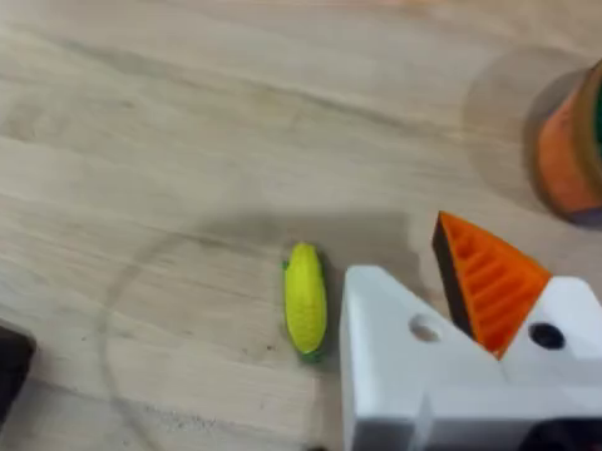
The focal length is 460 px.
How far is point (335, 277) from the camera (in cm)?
38.1
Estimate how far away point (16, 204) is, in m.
0.377
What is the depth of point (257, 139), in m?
0.399
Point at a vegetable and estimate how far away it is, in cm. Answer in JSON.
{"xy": [306, 298], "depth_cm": 34.6}
